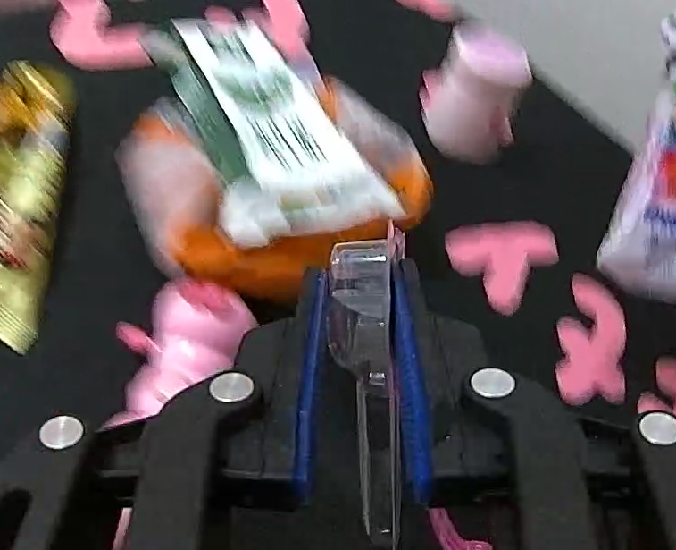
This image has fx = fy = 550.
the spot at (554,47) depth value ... 88.2cm
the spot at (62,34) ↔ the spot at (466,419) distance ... 38.1cm
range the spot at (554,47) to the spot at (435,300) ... 81.7cm
